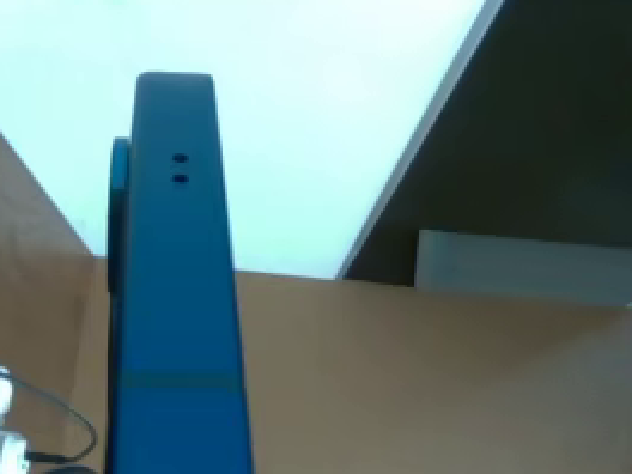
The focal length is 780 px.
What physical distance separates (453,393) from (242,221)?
39.8cm

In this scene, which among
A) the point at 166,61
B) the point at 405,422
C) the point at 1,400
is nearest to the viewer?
the point at 166,61

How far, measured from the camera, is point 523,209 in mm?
1206

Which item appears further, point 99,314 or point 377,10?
point 99,314

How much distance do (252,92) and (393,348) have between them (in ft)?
1.992

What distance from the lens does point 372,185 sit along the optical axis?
775mm

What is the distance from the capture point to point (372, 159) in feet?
2.338

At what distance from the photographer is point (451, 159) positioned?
49.92 inches

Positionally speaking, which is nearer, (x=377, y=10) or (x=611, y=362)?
(x=377, y=10)

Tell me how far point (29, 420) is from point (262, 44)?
22.78 inches

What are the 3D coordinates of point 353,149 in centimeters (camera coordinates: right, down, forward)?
(2.8, -7.4, 69.0)

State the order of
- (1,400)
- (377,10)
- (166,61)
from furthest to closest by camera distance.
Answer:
(1,400), (166,61), (377,10)

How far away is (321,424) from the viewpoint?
1.083 m

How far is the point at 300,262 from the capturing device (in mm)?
1088

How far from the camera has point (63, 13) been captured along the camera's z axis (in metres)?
0.485

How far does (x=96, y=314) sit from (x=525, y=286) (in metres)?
0.617

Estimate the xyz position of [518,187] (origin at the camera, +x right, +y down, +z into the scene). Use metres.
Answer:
(0.287, -0.070, 1.232)

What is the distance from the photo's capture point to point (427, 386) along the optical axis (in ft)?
3.612

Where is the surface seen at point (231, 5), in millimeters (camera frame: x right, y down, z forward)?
(-53, -139, 476)

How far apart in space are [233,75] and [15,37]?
0.155 m

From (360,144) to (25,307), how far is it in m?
0.410

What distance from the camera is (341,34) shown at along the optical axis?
0.509 metres
